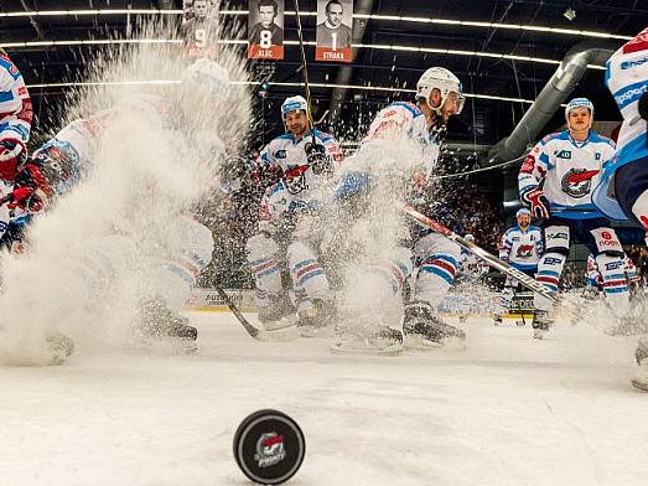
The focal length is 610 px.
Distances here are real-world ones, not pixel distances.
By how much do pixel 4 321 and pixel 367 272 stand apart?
6.71ft

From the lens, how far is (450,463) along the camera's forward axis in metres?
0.97

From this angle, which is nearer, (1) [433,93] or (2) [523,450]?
(2) [523,450]

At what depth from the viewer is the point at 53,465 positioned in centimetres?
85

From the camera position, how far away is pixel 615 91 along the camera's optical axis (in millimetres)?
2341

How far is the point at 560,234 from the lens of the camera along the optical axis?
17.5ft

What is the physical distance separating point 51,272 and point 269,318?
313 centimetres

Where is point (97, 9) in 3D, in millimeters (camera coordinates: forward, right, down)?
(12392, -4778, -4932)

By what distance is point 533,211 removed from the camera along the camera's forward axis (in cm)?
518

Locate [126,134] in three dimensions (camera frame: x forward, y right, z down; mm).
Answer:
(2440, -811, -447)

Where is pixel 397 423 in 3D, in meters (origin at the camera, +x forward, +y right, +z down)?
(1.26, 0.14, 0.36)

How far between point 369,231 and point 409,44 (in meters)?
11.9

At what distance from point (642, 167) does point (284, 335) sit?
2.39 metres

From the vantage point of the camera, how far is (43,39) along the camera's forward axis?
13303 millimetres

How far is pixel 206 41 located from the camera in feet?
31.8

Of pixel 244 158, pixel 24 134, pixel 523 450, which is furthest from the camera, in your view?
pixel 244 158

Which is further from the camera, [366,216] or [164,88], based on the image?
[366,216]

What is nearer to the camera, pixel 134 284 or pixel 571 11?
pixel 134 284

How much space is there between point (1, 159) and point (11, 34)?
12.6m

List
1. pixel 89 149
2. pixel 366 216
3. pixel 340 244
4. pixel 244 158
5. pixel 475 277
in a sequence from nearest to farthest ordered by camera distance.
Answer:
pixel 89 149 < pixel 366 216 < pixel 340 244 < pixel 244 158 < pixel 475 277

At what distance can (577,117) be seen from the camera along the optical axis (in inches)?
211

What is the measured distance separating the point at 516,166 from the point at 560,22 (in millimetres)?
5372

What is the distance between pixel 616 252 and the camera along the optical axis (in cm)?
515
